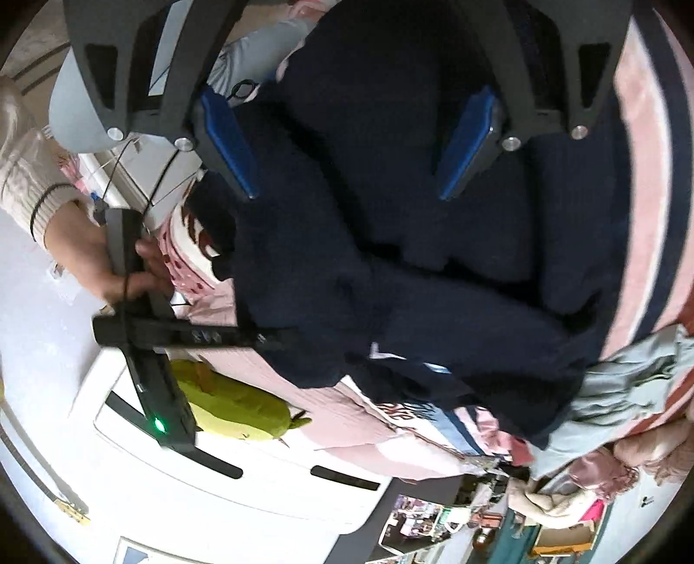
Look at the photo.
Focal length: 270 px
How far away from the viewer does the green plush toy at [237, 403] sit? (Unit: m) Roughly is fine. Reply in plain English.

0.50 m or so.

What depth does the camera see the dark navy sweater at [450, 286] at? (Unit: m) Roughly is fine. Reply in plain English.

Roughly 0.18 m.

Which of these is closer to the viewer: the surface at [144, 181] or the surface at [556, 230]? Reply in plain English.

The nearer one is the surface at [556, 230].

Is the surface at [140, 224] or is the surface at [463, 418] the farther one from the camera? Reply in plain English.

the surface at [463, 418]

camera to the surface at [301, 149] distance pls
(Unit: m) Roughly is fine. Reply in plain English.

Maybe 0.13 m.

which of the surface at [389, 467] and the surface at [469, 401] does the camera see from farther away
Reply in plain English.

My answer is the surface at [389, 467].

